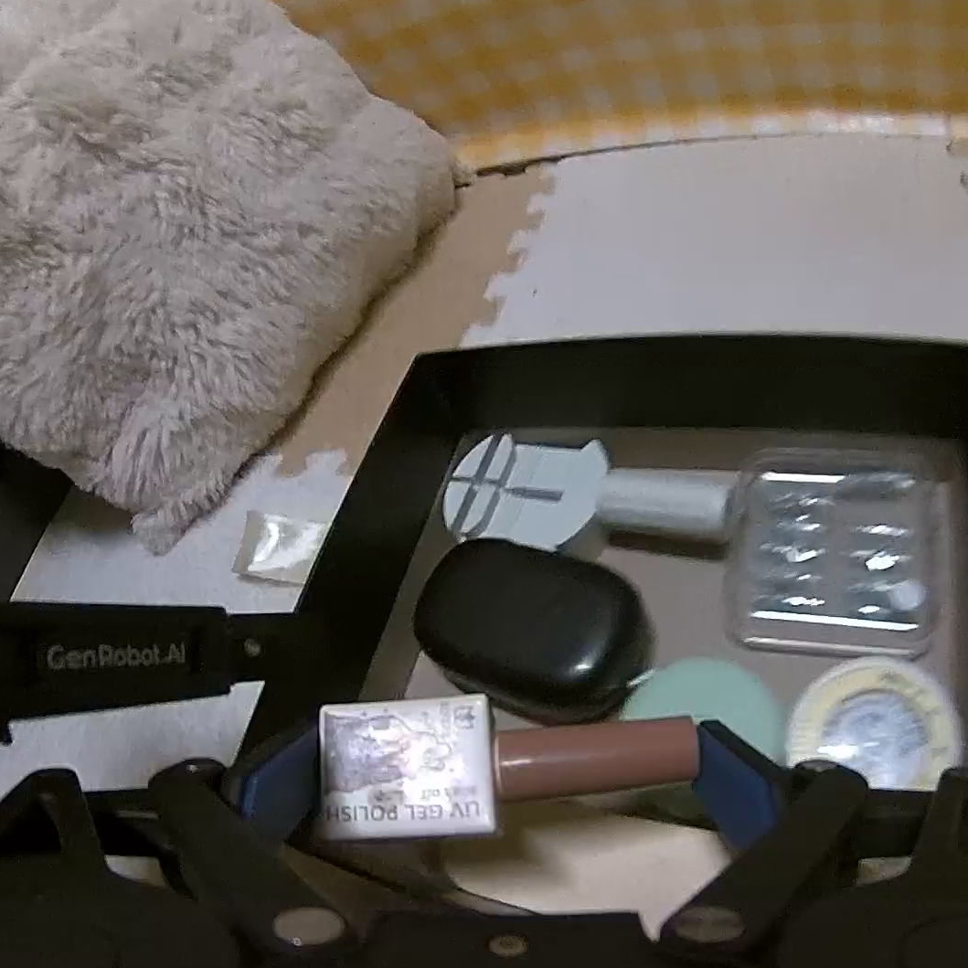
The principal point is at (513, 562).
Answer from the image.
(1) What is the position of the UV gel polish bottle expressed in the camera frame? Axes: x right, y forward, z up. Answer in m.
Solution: (-0.003, 0.126, -0.041)
